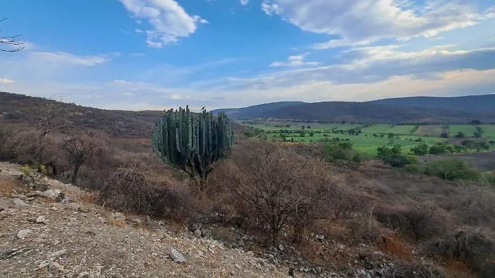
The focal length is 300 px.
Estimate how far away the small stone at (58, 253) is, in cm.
466.0
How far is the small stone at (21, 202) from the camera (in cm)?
648.0
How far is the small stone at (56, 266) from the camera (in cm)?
431.8
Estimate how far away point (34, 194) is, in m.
7.22
